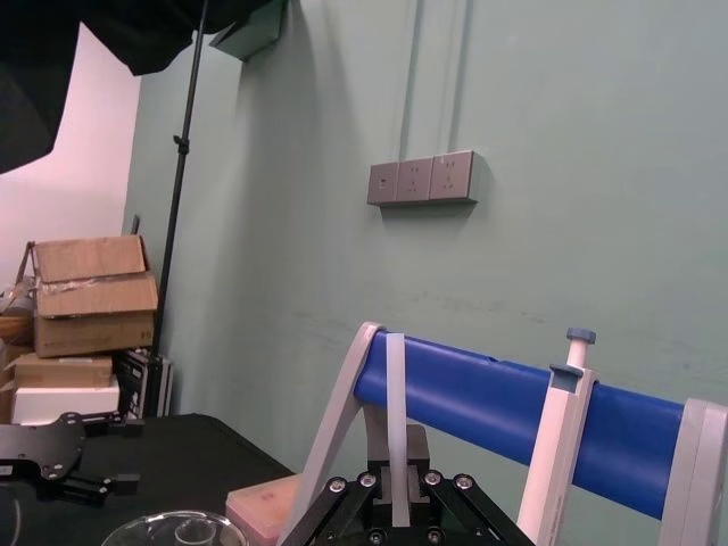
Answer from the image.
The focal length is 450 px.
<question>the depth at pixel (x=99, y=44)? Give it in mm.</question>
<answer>Around 2306 millimetres.</answer>
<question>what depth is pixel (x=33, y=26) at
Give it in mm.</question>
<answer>It's about 1088 millimetres away.</answer>
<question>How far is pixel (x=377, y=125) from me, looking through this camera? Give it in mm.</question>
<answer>It's roughly 1039 millimetres from the lens.</answer>
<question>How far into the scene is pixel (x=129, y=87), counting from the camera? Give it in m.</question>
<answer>It's roughly 2.415 metres from the lens.</answer>
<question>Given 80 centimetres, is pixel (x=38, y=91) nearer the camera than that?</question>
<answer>No.</answer>
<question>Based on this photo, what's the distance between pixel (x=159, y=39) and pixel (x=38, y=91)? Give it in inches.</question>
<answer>The distance is about 13.0 inches.</answer>
